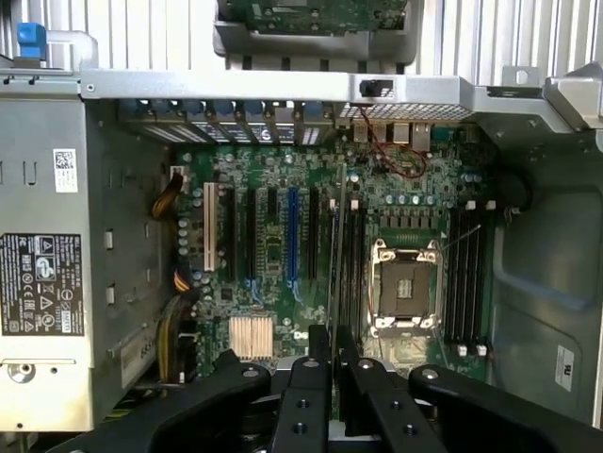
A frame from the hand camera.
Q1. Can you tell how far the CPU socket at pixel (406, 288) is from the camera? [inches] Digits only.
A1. 15.0

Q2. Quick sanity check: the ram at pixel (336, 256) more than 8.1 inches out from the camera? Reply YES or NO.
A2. YES

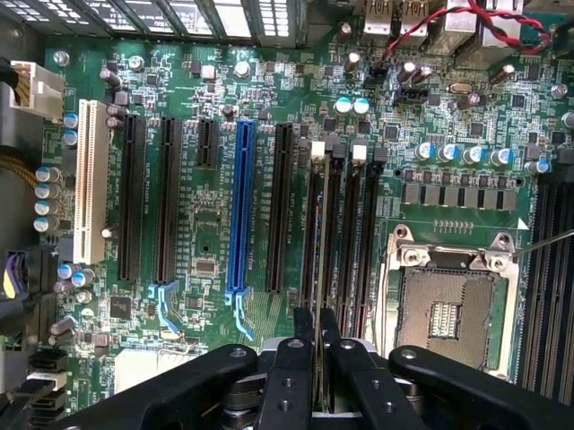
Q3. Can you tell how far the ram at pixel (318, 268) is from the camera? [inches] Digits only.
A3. 7.4

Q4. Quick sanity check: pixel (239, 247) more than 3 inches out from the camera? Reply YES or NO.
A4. YES

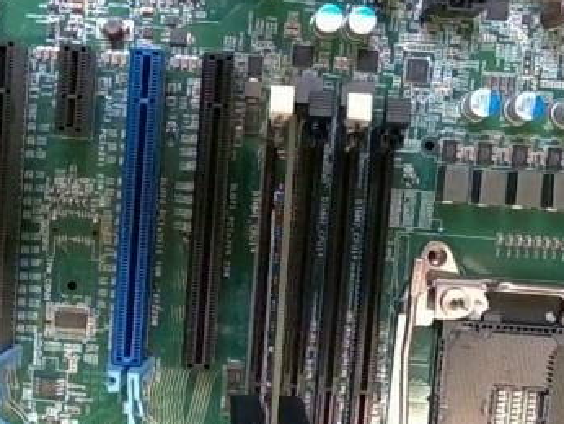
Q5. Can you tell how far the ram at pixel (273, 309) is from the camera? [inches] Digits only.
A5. 7.5

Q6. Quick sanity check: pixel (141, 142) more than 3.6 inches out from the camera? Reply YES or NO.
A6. YES

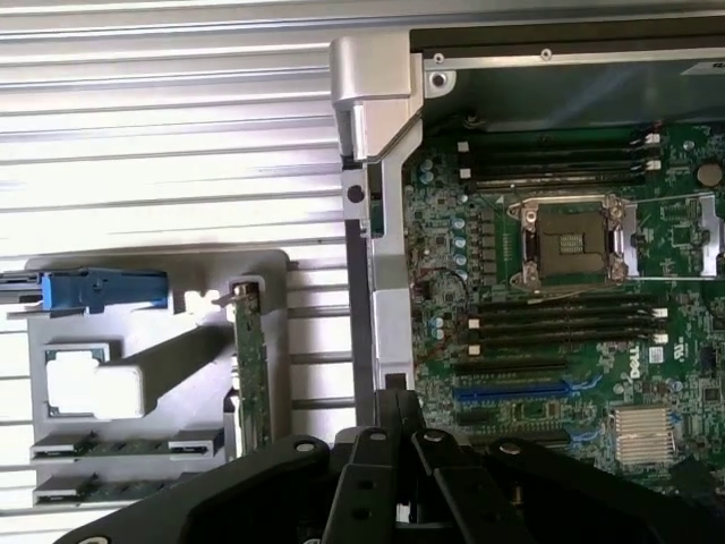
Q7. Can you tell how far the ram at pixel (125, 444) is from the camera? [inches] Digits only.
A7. 14.4

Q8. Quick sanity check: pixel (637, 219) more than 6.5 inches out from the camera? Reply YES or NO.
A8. YES

